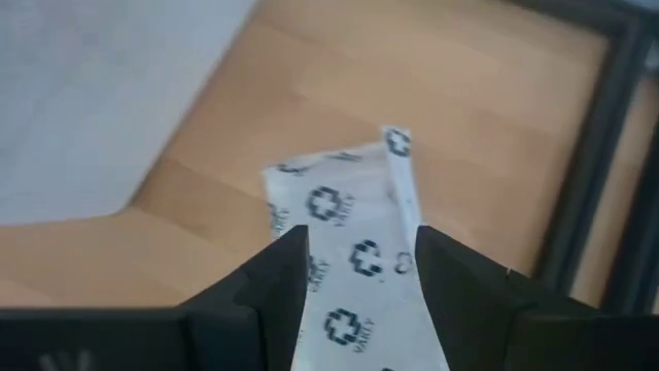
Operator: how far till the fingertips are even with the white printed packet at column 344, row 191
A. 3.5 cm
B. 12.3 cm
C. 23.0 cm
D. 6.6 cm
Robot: B
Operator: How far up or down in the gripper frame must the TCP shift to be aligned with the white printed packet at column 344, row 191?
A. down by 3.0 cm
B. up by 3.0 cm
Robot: A
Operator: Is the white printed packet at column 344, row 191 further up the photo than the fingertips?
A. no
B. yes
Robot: B
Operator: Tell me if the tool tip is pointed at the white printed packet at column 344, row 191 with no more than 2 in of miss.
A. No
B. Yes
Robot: B
